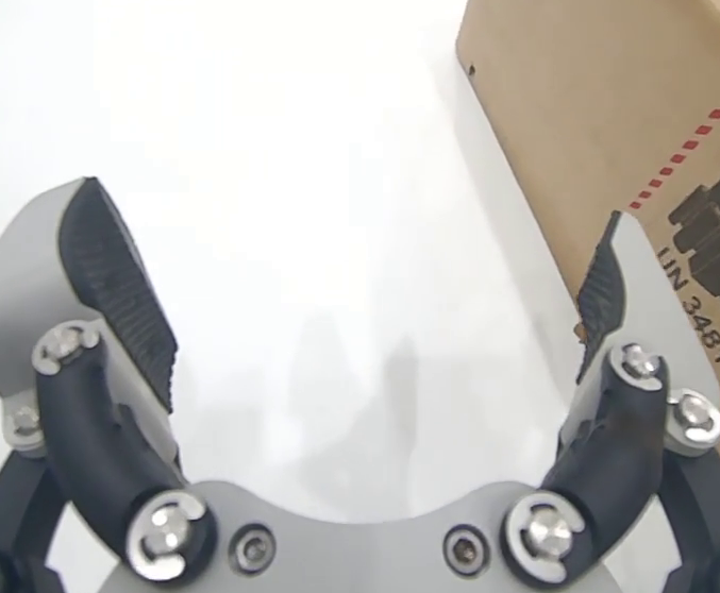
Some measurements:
(1) How far does the camera sit from pixel (550, 351), in cm?
Solution: 27.2 centimeters
(2) Estimate the true distance between pixel (699, 443) and pixel (222, 375). Answer in cm.
Solution: 21.3 centimeters
(3) What's the difference between how far pixel (418, 357) is and how far pixel (699, 443) is from the camera, in cm?
Solution: 18.4 centimeters
